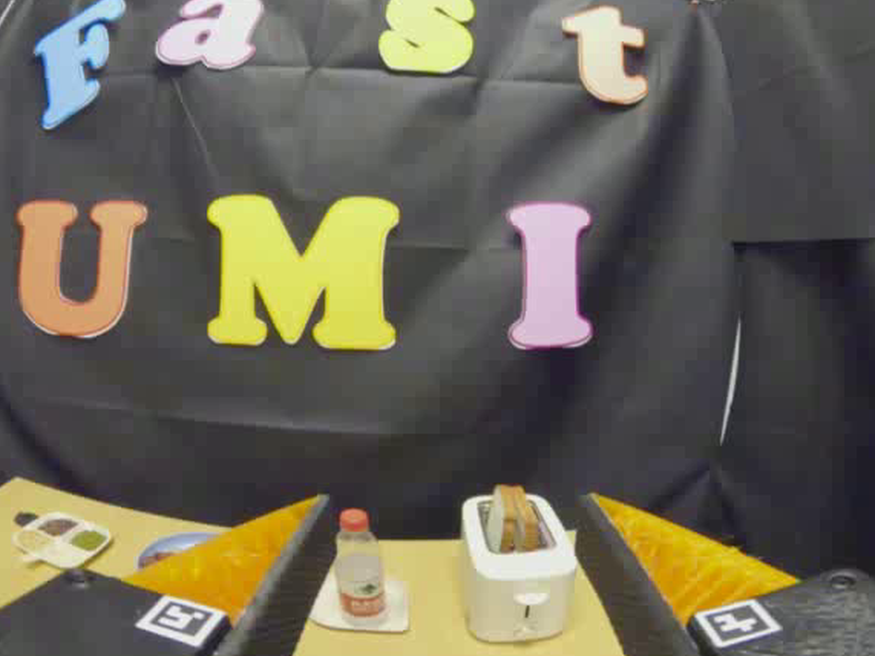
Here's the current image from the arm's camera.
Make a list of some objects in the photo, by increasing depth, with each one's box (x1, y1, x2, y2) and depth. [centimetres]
1. white toaster: [461, 495, 578, 642], 43.5 cm
2. clear bottle: [334, 509, 386, 625], 46.2 cm
3. bread slice: [486, 484, 519, 553], 51.3 cm
4. yellow letter: [207, 195, 400, 351], 85.2 cm
5. orange letter: [561, 6, 648, 106], 94.7 cm

